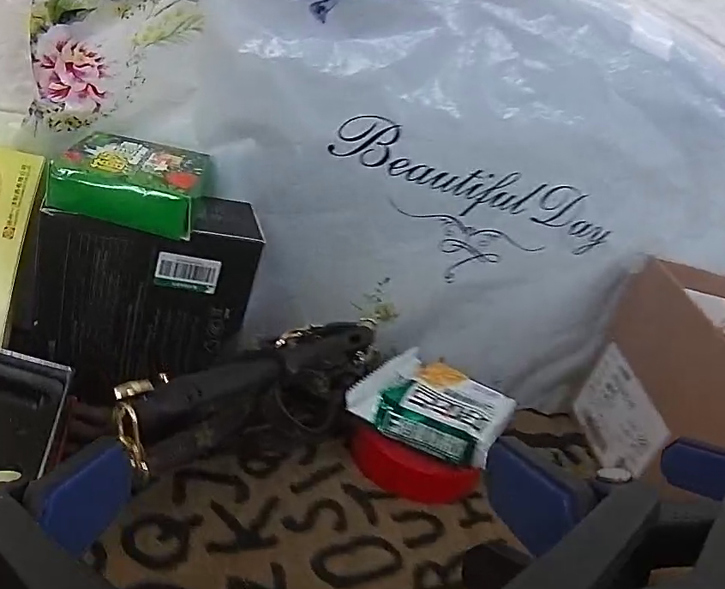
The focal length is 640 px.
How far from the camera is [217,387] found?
235 millimetres

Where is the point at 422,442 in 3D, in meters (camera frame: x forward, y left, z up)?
(0.305, -0.030, -0.072)

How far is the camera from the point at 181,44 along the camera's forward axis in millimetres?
266

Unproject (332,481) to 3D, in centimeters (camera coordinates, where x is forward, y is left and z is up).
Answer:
(29.6, 1.3, -8.9)

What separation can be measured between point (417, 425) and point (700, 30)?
0.292 m

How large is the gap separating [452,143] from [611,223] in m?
0.114

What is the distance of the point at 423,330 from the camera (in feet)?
1.189

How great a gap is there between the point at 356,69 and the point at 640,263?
8.40 inches

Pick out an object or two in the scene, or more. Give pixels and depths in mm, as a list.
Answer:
- round red lid [415,468]: 299 mm
- green-and-white snack packet [432,408]: 305 mm
- green box [128,181]: 245 mm
- brown cardboard box [702,387]: 293 mm
- black box [145,301]: 275 mm

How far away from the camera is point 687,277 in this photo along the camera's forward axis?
36.5cm

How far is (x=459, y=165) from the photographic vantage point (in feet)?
1.024

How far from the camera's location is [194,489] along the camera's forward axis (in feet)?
0.864

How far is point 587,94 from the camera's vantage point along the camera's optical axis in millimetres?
305

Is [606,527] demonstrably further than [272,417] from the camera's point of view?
No

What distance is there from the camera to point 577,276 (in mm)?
364

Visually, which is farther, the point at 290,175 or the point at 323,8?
the point at 290,175

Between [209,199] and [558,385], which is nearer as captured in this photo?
[209,199]

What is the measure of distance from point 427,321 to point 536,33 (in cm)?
16.7
